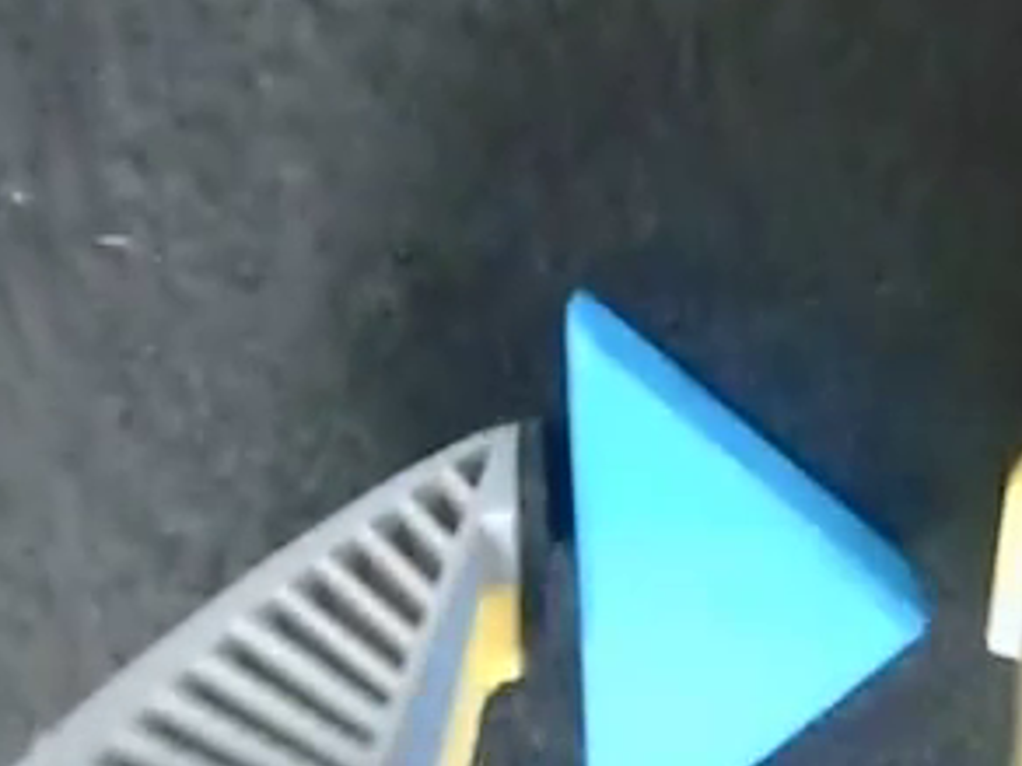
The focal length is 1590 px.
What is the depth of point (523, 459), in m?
0.11
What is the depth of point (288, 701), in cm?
9.4
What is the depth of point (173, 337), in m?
0.11
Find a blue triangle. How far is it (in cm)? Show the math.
Pixel: (705, 582)
Endpoints: (577, 585), (909, 568)
Span in pixels = √((909 - 577)² + (585 - 568)²) = 332 px
Physical span ≈ 2.4 cm
Depth = focal length × physical span / span in pixels = 1590 × 2.4 / 332 = 11.5 cm
